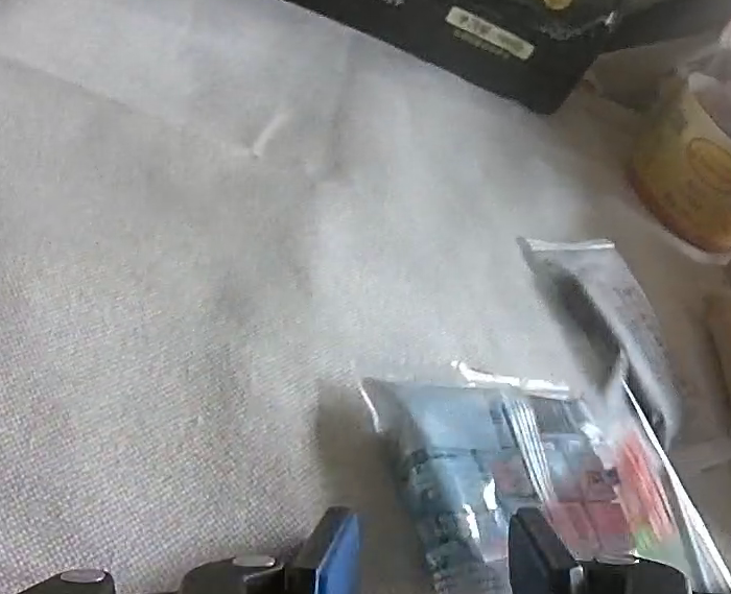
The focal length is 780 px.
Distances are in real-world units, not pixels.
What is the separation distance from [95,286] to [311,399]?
62 mm

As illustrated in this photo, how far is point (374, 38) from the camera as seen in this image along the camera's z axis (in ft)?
1.169

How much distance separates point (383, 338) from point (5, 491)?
0.117 m

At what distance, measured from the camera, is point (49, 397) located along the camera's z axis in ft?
0.531

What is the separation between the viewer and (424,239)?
27.0 centimetres

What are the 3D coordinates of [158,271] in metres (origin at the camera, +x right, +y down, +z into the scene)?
(-0.055, -0.007, 0.202)

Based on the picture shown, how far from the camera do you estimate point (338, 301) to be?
22.8 centimetres

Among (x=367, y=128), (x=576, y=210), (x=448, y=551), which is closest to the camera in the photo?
(x=448, y=551)

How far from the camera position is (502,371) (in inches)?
9.50

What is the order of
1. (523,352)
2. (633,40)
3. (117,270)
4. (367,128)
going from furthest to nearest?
(633,40)
(367,128)
(523,352)
(117,270)

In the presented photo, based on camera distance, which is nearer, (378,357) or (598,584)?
(598,584)

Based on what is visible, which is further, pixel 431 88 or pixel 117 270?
pixel 431 88

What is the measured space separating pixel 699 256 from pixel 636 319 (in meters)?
0.125

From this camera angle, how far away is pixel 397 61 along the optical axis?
13.96 inches

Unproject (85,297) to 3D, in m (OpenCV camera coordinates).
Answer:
(-0.069, -0.001, 0.185)

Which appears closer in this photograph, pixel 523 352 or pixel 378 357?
pixel 378 357

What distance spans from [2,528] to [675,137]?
0.355 metres

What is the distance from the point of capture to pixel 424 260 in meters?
0.261

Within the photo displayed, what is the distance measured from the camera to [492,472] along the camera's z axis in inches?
6.64

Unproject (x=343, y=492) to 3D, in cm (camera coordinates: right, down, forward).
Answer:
(-0.6, 4.6, 18.2)

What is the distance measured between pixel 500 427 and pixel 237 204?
0.108 m

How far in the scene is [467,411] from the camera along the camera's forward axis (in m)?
0.181

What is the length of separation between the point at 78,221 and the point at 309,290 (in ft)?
0.225
